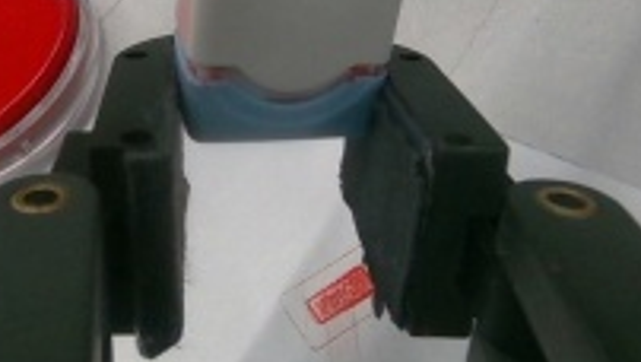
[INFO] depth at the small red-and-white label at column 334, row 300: 141 mm
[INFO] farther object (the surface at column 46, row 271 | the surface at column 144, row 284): The surface at column 144, row 284
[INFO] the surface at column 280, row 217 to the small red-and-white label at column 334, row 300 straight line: 22 mm
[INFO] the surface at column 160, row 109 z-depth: 88 mm
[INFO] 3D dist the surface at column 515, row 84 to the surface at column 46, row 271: 126 mm
